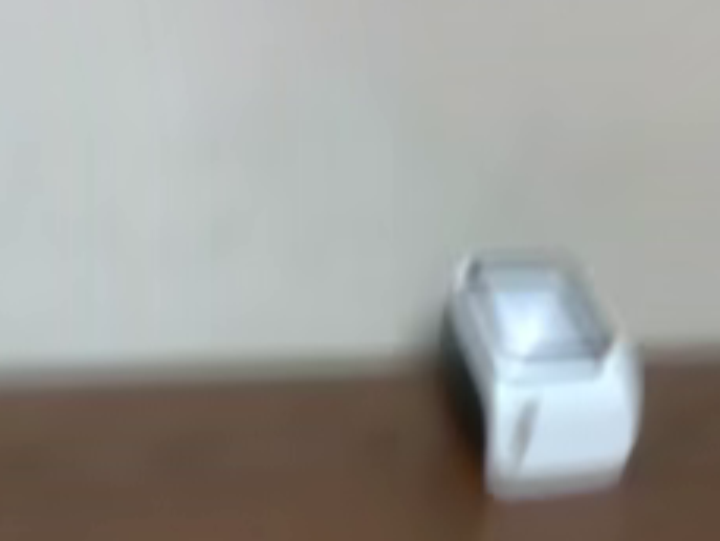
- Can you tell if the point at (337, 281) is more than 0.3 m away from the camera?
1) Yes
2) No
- 1) Yes
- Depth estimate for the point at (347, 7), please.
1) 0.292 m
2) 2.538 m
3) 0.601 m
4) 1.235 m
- 3) 0.601 m
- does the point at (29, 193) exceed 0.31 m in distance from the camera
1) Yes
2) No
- 1) Yes
